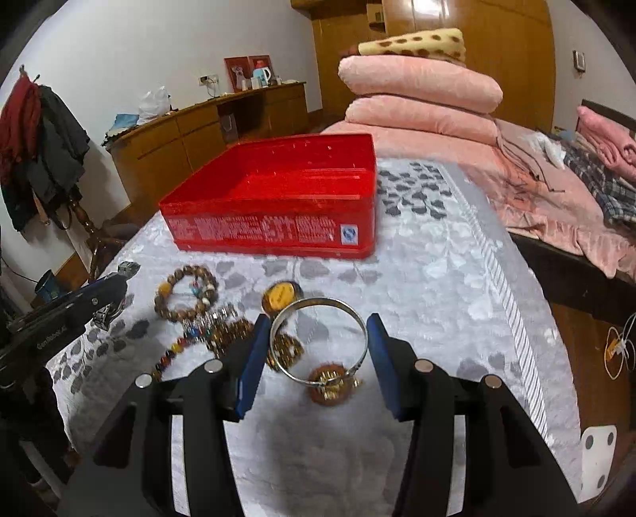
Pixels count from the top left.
**Question:** How far away from the viewer does the spot at pixel 317,54 sit? Roughly is fine. Say it as you would aloud.
**Answer:** Two hundred eighty-eight centimetres

**Question:** Out of the spot at pixel 218,133 and the spot at pixel 440,297, which is closer in?
**Answer:** The spot at pixel 440,297

**Question:** Am I right that the spot at pixel 403,150 is closer to the camera than the spot at pixel 154,157, or not? (Y/N)
**Answer:** Y

**Question:** Give me the range from the camera to the spot at pixel 359,55. Roughly is fine. Say it as you would aloud.
**Answer:** Seventy-three centimetres

**Question:** Range to the spot at pixel 420,67? Roughly is fine. Say it as you would aloud.
**Answer:** Sixty-two centimetres

**Question:** Determine the distance from the spot at pixel 403,150 to the spot at pixel 420,67. Roughly is fine. Say it as you would aloud.
**Answer:** Thirty-seven centimetres

